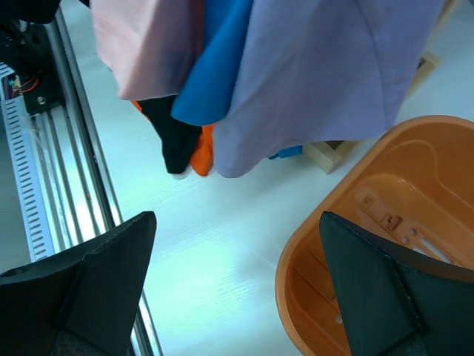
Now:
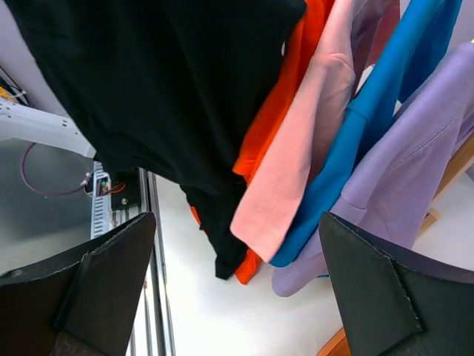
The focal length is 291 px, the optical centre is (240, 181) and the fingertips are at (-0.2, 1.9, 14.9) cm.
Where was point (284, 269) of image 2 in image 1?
[220, 133]
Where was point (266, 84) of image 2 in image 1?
out of view
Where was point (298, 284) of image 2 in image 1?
[244, 155]
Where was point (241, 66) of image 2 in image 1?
out of view
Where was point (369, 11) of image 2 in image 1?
out of view
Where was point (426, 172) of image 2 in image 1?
out of view
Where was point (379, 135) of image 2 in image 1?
out of view
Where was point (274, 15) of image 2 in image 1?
out of view
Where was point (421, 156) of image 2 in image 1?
out of view
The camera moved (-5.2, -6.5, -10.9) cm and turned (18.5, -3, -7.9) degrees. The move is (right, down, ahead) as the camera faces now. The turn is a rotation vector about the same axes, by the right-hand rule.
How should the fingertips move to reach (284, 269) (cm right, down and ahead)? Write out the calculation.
In image 1: (220, 133)
Lens distortion: small
Without the rotation = (220, 133) rotated by (-18.5, 3, 7.9) degrees = (236, 226)
Shift in x = 236 - 284 = -48 px
Pixels from centre = 236 - 240 = -4 px
Depth = (focal length * move right - pixels from centre * move ahead) / shift = (291 * (-5.2) - (-4) * (-10.9)) / (-48) = (-1513.2 - 43.6) / (-48) = -1556.8 / (-48) = 32.4 cm
Right of the camera = (x - centre x) * depth / focal length = (284 - 240) * 32.4 / 291 = 4.9 cm
Down from the camera = (y - centre y) * depth / focal length = (269 - 181) * 32.4 / 291 = 9.8 cm
Offset = (right, down, depth) - fingertips = (4.9, 9.8, 32.4) - (-0.2, 1.9, 14.9) = (5.1, 7.9, 17.5) cm
Is that point where the fingertips would close? no
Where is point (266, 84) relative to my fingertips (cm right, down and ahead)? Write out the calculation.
In image 1: out of view, so can't triangulate
Depth by eye: about 22.7 cm
Right of the camera = (x - centre x) * depth / focal length = (266 - 240) * 22.7 / 291 = 2.0 cm
Down from the camera = (y - centre y) * depth / focal length = (84 - 181) * 22.7 / 291 = -7.6 cm
Offset = (right, down, depth) - fingertips = (2.0, -7.6, 22.7) - (-0.2, 1.9, 14.9) = (2.2, -9.5, 7.8) cm
Is that point where the fingertips would close? no
